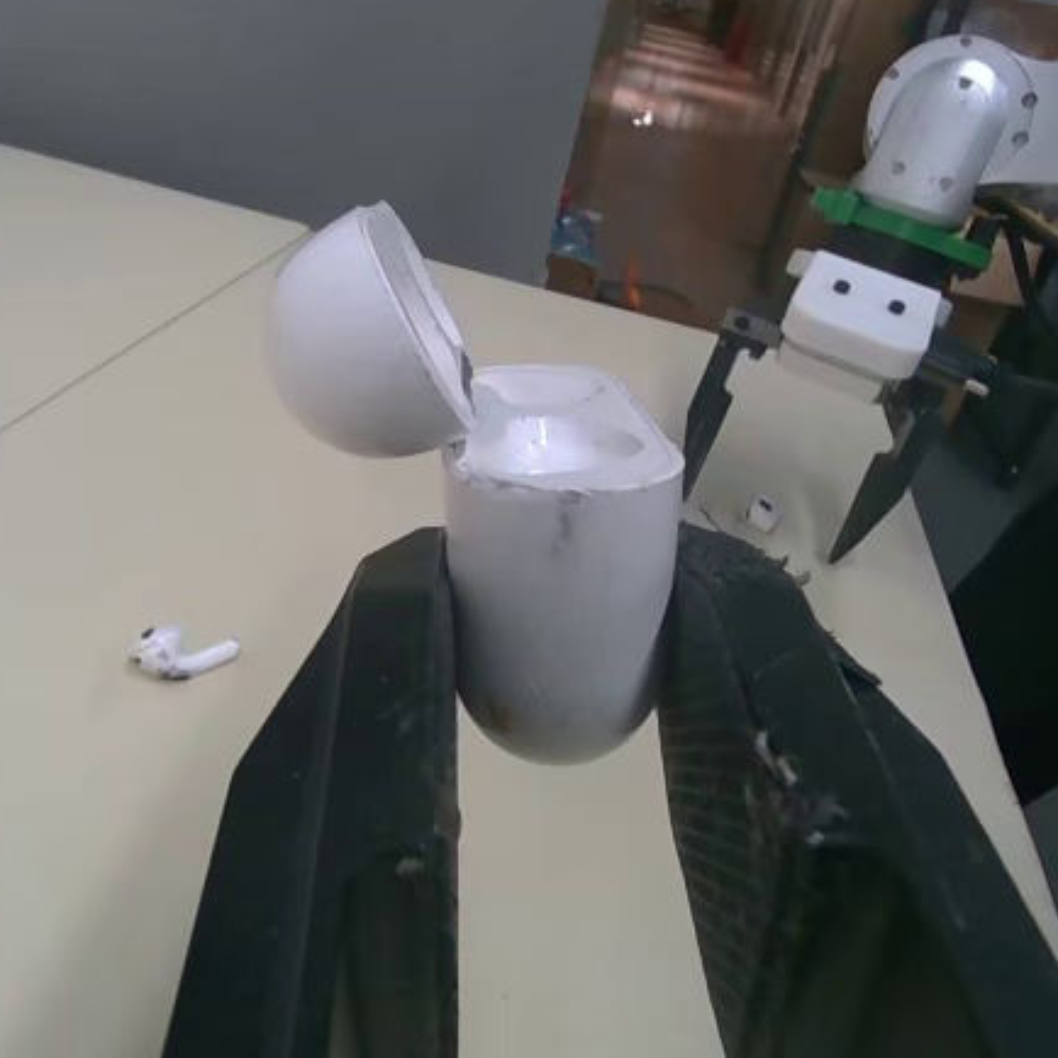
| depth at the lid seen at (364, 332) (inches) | 3 |
